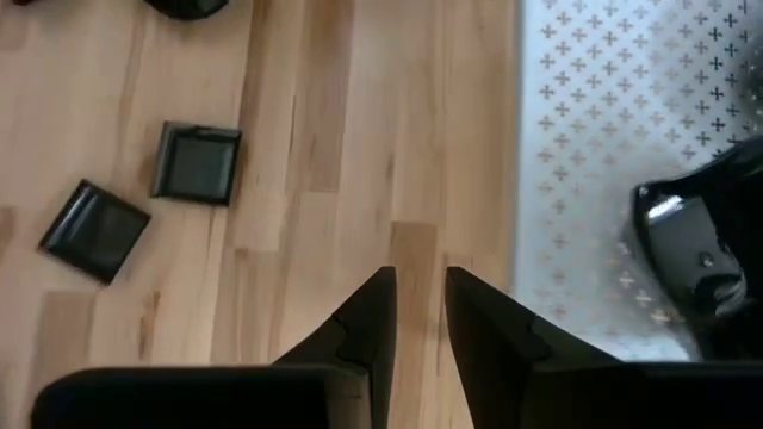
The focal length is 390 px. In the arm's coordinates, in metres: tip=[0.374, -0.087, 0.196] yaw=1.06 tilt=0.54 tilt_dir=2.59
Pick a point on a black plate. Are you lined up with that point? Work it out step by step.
Black plate: pixel (699, 249)
Going straight down, the gripper lands at: (394, 284)
Offset right in the picture: about 0.122 m
Offset up in the picture: about 0.013 m
Picture right, in the arm's axes = (cos(yaw), sin(yaw)) = (cos(1.06), sin(1.06)) = (0.489, 0.872)
Picture up, in the arm's axes = (-sin(yaw), cos(yaw)) = (-0.872, 0.489)
Move = offset right * picture right + offset up * picture up = 0.122 * (0.489, 0.872) + 0.013 * (-0.872, 0.489) = (0.048, 0.113) m
New position = tip + move = (0.374, -0.087) + (0.048, 0.113) = (0.422, 0.026) m
Distance to move = sqrt(0.048^2 + 0.113^2) = 0.123 m
Lined up (within 0.02 m)? 0.123 >= 0.02, so no
